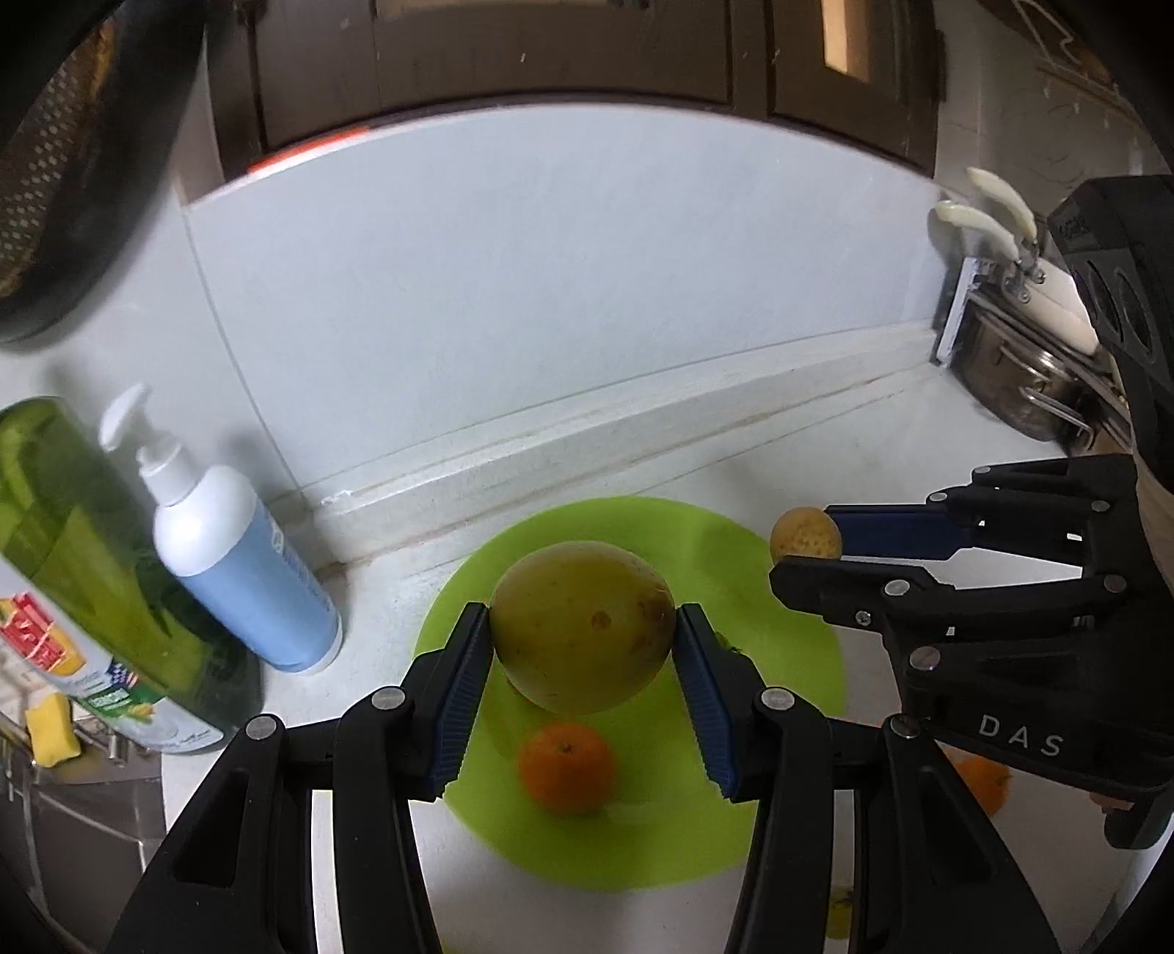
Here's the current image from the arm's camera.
Q1. Is the big yellow-green fruit at column 580, row 617 too big across to fit between gripper fingers set to 0.8 inches?
A1. Yep.

Q2. Moving the green plate at column 666, row 829 toward the big yellow-green fruit at column 580, row 617: up or down, as seen in the picture?
A2. Up.

Q3. For the big yellow-green fruit at column 580, row 617 to reach the orange at column 564, row 763, which vertical direction in the image does it need to move?
A3. Down.

